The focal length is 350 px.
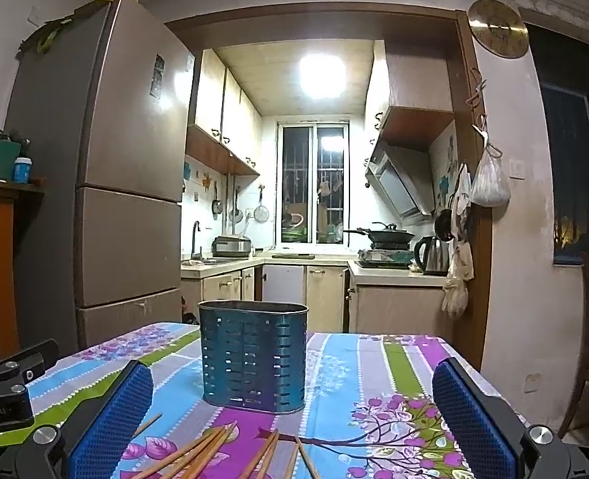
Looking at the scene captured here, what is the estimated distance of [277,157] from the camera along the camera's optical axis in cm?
373.7

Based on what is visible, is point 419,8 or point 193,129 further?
point 193,129

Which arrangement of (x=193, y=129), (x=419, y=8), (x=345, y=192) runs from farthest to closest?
1. (x=345, y=192)
2. (x=193, y=129)
3. (x=419, y=8)

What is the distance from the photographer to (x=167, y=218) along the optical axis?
1277 millimetres

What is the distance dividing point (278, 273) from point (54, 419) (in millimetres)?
2868

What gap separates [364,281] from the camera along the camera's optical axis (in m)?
1.663

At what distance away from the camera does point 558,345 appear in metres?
1.262

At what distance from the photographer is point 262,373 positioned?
0.423m

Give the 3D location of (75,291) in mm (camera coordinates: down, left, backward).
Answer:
(141, 630, -848)

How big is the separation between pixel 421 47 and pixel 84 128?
1702 millimetres

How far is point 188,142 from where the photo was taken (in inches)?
94.17

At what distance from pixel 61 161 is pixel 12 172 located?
0.560 feet

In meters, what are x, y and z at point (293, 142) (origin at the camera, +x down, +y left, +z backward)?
(-1.071, 0.011, -3.743)

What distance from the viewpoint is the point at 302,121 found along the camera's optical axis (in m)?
3.681

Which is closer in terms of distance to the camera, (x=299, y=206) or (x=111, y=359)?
(x=111, y=359)

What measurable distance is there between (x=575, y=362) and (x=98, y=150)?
87.03 inches

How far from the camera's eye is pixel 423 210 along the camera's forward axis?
2196 mm

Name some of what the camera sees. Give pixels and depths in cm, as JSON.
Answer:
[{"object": "flowered tablecloth", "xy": [410, 445], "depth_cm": 32.1}]
